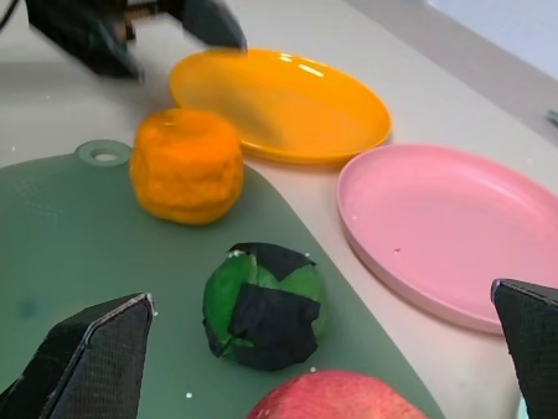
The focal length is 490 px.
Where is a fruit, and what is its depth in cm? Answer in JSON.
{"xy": [186, 165], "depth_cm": 27.3}
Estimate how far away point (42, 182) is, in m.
0.315
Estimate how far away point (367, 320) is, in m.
0.284
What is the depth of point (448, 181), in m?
0.408
